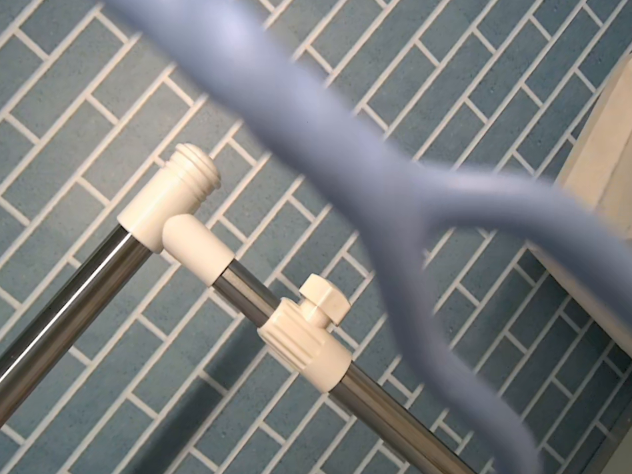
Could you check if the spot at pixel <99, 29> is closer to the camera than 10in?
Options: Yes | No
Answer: No
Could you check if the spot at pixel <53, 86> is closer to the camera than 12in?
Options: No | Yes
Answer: No
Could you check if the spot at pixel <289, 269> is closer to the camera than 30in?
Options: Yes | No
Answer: Yes
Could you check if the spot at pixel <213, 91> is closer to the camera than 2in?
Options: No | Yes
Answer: No
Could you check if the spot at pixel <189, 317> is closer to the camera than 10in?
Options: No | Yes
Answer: No
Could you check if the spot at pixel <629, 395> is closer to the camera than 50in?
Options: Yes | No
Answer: Yes
